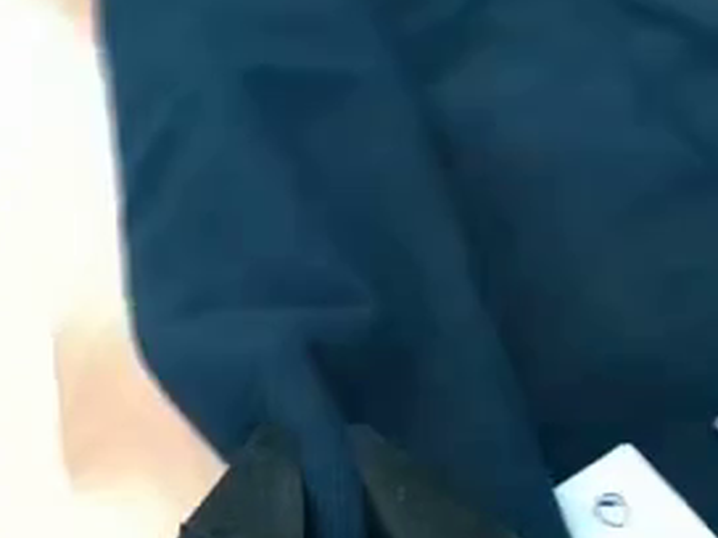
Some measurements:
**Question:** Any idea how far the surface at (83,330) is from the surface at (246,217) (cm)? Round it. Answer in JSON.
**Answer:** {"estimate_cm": 8}

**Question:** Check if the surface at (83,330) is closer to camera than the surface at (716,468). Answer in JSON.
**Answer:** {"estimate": false}

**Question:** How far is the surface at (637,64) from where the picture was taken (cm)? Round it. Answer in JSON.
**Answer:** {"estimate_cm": 14}

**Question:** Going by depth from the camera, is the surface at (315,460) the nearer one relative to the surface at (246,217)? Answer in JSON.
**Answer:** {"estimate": true}

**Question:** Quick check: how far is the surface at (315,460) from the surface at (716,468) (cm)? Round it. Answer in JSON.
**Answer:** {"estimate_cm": 5}

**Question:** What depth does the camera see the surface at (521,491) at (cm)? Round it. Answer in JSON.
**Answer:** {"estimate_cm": 11}

